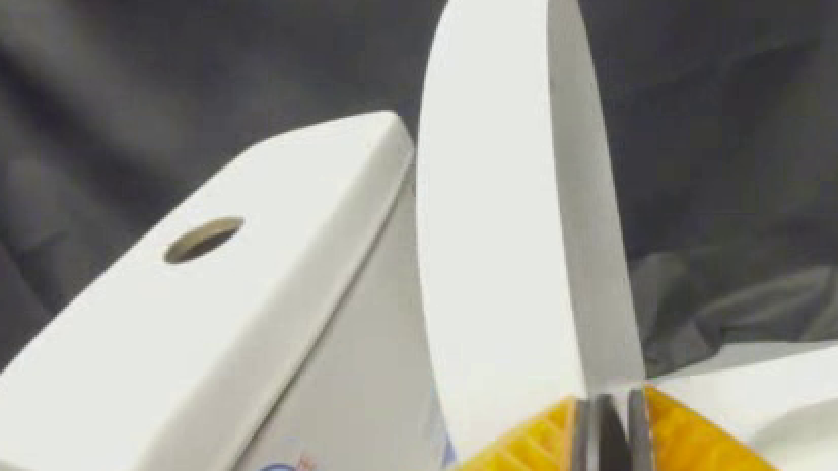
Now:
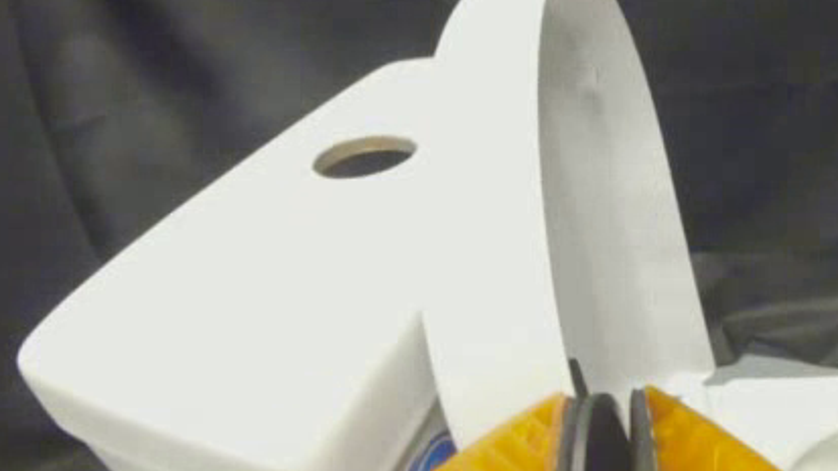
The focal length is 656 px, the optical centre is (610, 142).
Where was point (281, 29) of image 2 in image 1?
[201, 126]
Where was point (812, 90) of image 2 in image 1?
[718, 75]
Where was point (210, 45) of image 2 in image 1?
[138, 145]
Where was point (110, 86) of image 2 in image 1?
[61, 200]
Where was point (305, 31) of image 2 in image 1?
[219, 116]
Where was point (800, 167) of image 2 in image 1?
[728, 153]
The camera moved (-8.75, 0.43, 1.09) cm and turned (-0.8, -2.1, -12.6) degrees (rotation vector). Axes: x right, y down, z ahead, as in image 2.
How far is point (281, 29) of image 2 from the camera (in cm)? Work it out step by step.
Same point in image 1: (201, 126)
Lens distortion: too large to triangulate
Depth by eye ≈ 86.2 cm
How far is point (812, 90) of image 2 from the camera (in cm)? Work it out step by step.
Same point in image 1: (718, 75)
Lens distortion: too large to triangulate
Depth by eye ≈ 100.0 cm
